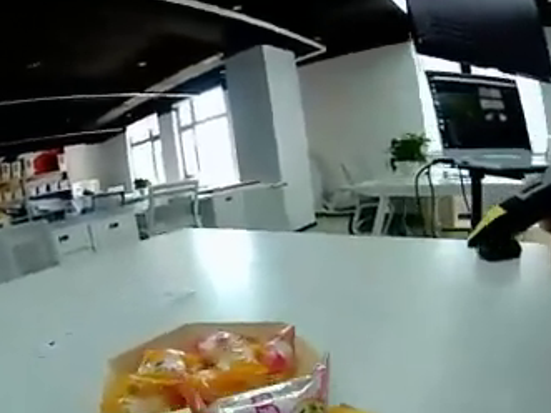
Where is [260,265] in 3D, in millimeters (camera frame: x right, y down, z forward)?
(-30, 121, 714)

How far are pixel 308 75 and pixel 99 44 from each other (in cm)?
306.2

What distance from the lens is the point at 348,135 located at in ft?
15.977

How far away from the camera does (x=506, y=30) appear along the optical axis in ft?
2.469

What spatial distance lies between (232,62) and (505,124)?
427.2cm

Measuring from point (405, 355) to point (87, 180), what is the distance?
6.646 metres

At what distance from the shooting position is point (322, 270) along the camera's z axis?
629 millimetres

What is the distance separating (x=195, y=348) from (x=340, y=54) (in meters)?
5.158

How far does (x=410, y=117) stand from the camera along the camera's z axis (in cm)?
434.3

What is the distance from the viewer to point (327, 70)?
495.5cm

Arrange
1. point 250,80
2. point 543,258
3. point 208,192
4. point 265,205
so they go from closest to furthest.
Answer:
point 543,258 → point 208,192 → point 265,205 → point 250,80

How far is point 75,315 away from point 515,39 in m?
1.271

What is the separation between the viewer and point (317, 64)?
5.027m

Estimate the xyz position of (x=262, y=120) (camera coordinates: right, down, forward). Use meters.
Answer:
(-0.162, -1.090, 4.377)

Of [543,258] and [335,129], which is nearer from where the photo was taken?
[543,258]

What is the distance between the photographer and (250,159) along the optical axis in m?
4.543

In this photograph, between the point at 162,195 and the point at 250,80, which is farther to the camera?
the point at 250,80

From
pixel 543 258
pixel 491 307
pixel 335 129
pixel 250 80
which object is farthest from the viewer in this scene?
pixel 335 129

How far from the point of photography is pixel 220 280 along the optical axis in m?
0.636

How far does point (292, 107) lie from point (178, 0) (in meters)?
2.146

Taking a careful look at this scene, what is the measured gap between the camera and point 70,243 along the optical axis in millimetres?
2071

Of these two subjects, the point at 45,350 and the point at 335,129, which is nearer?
the point at 45,350

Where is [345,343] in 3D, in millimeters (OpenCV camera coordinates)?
(78, 149, 359)
